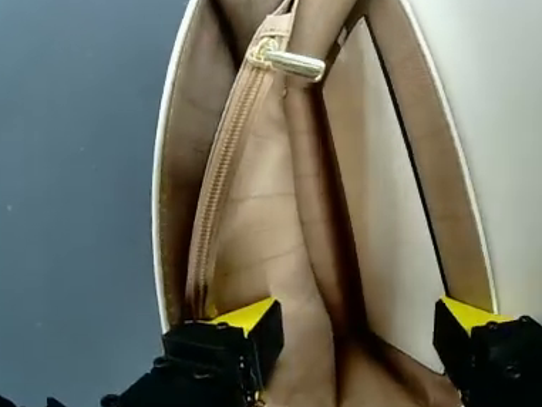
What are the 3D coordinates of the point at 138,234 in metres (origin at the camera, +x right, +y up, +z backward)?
(-0.082, -0.018, -0.170)

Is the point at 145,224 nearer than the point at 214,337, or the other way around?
the point at 214,337

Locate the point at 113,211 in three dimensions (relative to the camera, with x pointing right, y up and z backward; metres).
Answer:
(-0.098, -0.006, -0.166)

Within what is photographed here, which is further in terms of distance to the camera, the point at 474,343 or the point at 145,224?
the point at 145,224

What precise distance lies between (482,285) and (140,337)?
0.605 ft

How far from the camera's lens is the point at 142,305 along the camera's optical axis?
0.17 meters

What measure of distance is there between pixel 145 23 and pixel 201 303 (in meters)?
0.19

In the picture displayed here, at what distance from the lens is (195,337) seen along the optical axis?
0.07 metres

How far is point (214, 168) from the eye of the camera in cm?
8.6

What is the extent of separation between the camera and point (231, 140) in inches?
3.32

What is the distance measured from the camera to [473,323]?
7.0 cm

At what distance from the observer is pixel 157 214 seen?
0.273ft

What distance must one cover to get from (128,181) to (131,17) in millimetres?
117

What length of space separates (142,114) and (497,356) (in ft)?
0.68

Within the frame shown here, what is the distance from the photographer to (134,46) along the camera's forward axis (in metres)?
0.17

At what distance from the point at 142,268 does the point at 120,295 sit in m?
0.02

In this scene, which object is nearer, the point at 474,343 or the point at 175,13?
the point at 474,343

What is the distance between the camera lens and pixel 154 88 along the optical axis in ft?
0.58

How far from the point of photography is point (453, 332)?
0.08 metres

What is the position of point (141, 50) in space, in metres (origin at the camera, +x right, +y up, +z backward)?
(-0.096, 0.099, -0.175)

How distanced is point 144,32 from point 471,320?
0.24 m
